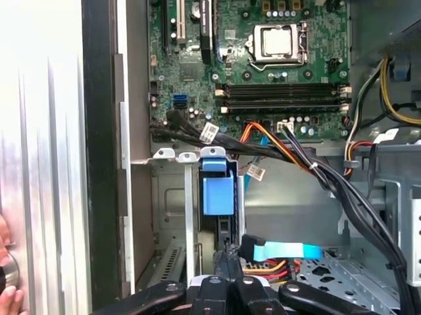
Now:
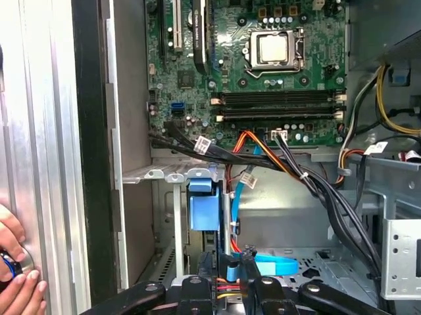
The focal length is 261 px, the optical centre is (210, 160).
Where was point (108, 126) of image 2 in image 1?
[116, 99]
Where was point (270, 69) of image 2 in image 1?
[274, 62]
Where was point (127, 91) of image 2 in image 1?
[131, 76]
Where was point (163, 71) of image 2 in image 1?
[165, 63]
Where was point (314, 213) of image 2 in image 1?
[320, 210]
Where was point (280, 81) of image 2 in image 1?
[284, 74]
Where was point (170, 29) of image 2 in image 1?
[173, 21]
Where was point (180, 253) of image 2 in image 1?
[191, 242]
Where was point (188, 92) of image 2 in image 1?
[191, 84]
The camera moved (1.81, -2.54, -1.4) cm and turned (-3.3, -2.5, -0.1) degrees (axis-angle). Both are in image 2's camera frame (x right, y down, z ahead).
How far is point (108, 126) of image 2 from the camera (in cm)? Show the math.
In image 1: (116, 99)
Lens distortion: small
Corrected for the turn = (116, 99) rotated by (3.3, 2.5, 0.1) degrees = (127, 84)
Disparity in y = 84 − 126 = -42 px
Pixels from centre = 84 − 160 = -76 px
Depth = (focal length × move down − pixels from centre × move ahead) / disparity = (261 × (-2.54) − (-76) × (-1.4)) / (-42) = (-662.94 − 106.4) / (-42) = -769.34 / (-42) = 18.3 cm
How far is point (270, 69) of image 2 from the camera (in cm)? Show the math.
In image 1: (274, 62)
Lens distortion: small
Corrected for the turn = (274, 62) rotated by (3.3, 2.5, 0.1) degrees = (288, 43)
Disparity in y = 43 − 69 = -26 px
Pixels from centre = 43 − 160 = -117 px
Depth = (focal length × move down − pixels from centre × move ahead) / disparity = (261 × (-2.54) − (-117) × (-1.4)) / (-26) = (-662.94 − 163.8) / (-26) = -826.74 / (-26) = 31.8 cm
